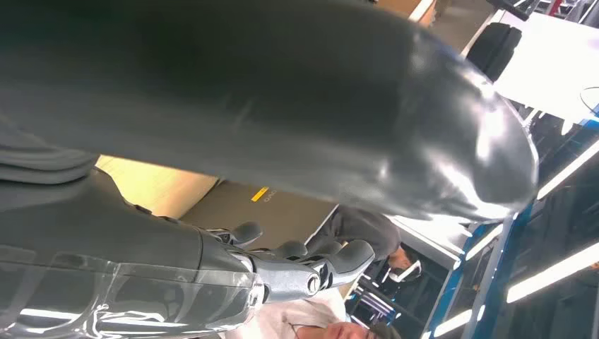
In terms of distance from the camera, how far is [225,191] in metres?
0.599

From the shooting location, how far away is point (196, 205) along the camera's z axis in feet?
1.934

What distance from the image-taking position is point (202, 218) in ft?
1.858

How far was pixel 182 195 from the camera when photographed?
0.543 metres

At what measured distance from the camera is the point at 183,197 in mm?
546

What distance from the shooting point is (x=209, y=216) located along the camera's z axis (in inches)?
22.31

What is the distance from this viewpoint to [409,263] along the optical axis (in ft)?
7.076

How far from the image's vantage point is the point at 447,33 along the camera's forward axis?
4.621 ft
